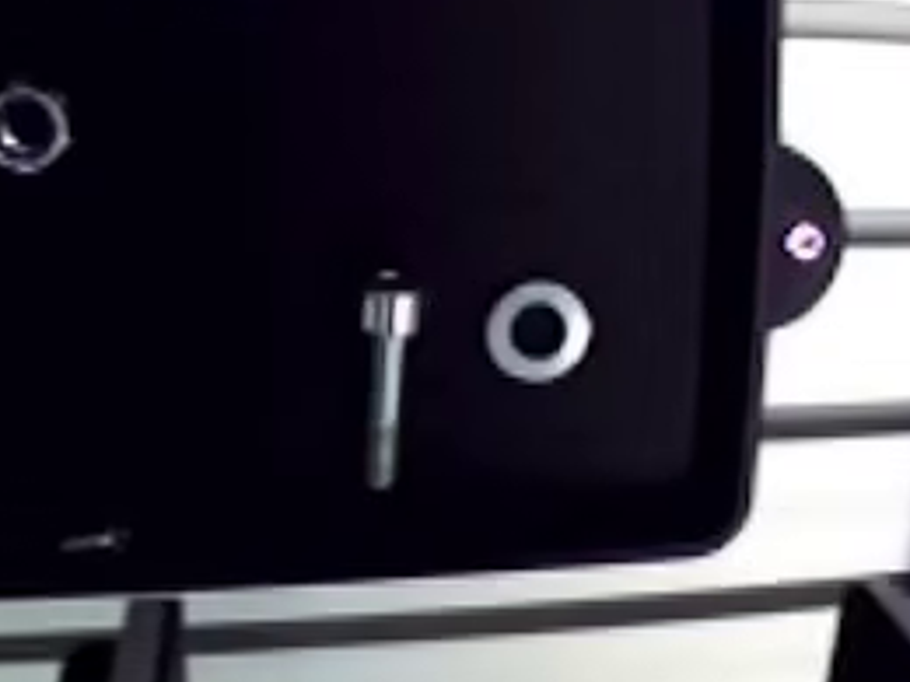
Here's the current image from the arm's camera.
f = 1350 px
What width must the gripper clear to close on the washer at (533, 334)? Report lengths in metres. A rough figure will do.
0.02
How long would a straight line from the black tray at (204, 225) to the nut at (22, 131) be? Report lengths in metres. A rough figure will do.
0.04
